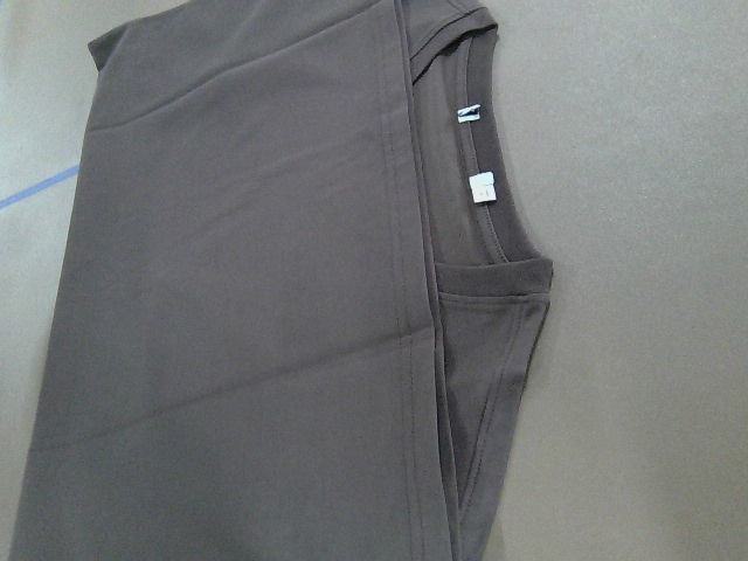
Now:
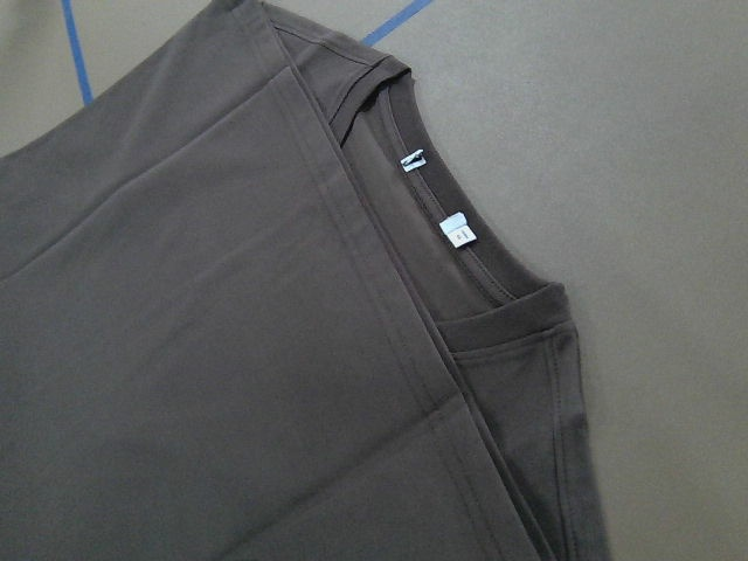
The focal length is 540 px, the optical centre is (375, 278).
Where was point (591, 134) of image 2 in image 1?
[636, 131]
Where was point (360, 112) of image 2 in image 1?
[439, 56]
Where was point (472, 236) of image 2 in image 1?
[493, 197]
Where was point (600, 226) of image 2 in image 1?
[607, 218]
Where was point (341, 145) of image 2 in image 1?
[414, 82]
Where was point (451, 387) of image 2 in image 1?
[427, 319]
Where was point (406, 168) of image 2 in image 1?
[460, 119]
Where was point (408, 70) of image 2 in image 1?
[495, 26]
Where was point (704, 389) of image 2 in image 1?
[635, 387]
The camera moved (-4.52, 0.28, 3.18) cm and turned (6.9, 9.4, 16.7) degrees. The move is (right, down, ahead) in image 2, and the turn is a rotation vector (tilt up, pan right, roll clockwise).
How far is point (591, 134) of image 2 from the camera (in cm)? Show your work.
In image 1: (636, 131)
Lens distortion: small
Corrected for the turn = (636, 131) rotated by (-6.9, -9.4, -16.7) degrees = (490, 154)
Parallax in x = 490 - 591 = -101 px
Pixels from centre = 490 - 375 = 115 px
Depth = (focal length * move right - pixels from centre * move ahead) / parallax = (540 * (-4.52) - 115 * 3.18) / (-101) = (-2440.8 - 365.7) / (-101) = -2806.5 / (-101) = 27.8 cm
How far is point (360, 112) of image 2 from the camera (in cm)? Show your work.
In image 1: (439, 56)
Lens distortion: small
Corrected for the turn = (439, 56) rotated by (-6.9, -9.4, -16.7) degrees = (296, 131)
Parallax in x = 296 - 360 = -64 px
Pixels from centre = 296 - 375 = -79 px
Depth = (focal length * move right - pixels from centre * move ahead) / parallax = (540 * (-4.52) - (-79) * 3.18) / (-64) = (-2440.8 - (-251.22)) / (-64) = -2189.58 / (-64) = 34.2 cm
